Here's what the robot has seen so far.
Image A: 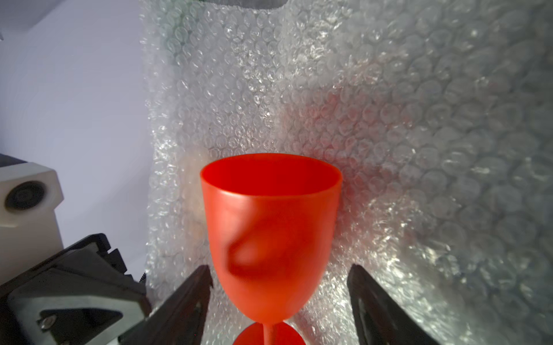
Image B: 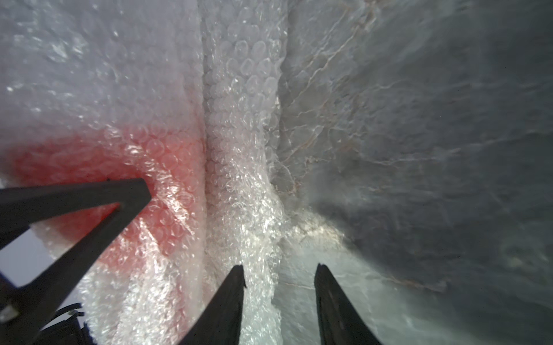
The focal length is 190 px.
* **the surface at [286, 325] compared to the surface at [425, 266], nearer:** The surface at [425, 266].
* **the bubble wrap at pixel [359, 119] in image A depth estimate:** 0.115 meters.
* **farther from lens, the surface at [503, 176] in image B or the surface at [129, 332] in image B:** The surface at [129, 332] in image B.
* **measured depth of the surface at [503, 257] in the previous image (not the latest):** 0.077 meters.
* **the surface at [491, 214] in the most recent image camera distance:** 0.073 meters.
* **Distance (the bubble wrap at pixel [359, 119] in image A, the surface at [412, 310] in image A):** 0.103 meters.
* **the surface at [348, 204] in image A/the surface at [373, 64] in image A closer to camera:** The surface at [373, 64] in image A.
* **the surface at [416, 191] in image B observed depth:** 0.085 meters.
